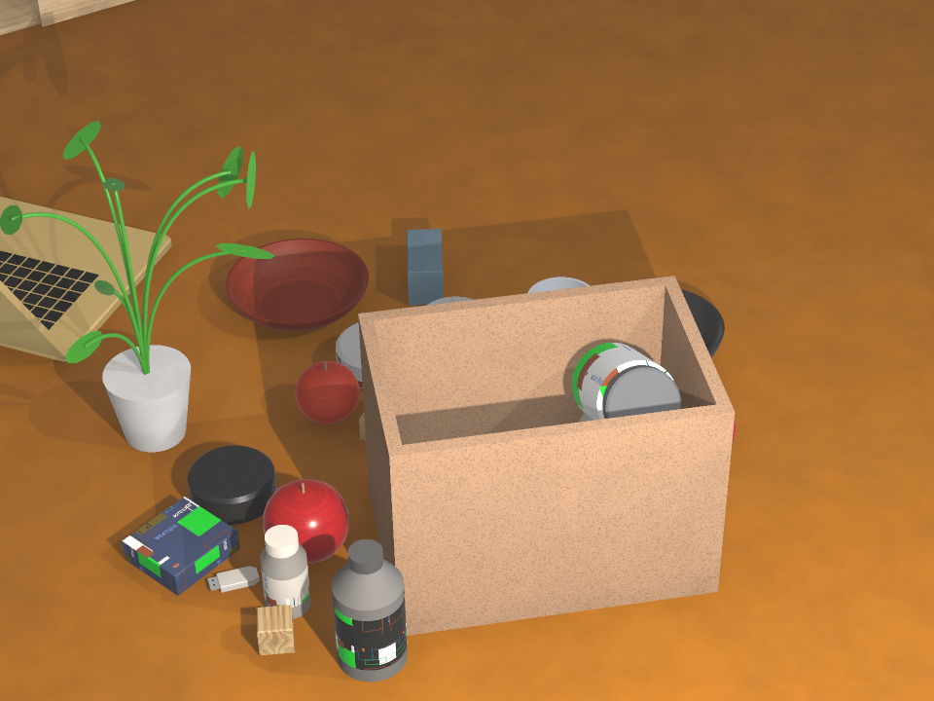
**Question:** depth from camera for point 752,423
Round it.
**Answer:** 7 ft.

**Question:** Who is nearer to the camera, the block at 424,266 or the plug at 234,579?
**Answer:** The plug.

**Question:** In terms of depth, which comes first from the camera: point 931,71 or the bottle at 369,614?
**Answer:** The bottle at 369,614.

